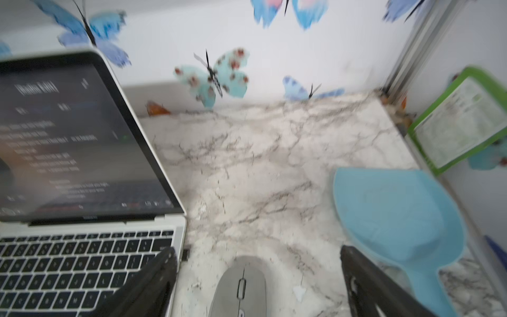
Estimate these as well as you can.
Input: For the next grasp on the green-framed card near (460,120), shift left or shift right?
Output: right
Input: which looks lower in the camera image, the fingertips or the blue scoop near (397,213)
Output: The fingertips
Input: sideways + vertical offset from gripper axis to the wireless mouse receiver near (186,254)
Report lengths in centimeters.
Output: left by 9.7 and down by 12.4
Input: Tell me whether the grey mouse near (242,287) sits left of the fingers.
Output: Yes
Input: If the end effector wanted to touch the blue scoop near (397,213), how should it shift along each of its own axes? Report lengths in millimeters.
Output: right by 180, down by 77 and forward by 116
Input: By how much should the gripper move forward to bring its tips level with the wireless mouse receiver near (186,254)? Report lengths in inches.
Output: 3.7
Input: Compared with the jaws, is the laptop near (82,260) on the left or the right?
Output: left
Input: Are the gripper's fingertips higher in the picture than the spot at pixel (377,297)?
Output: Yes
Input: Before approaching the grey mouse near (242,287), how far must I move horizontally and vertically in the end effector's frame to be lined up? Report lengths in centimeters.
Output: left by 2.0 and down by 12.4
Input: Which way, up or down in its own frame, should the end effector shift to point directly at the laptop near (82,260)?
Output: down
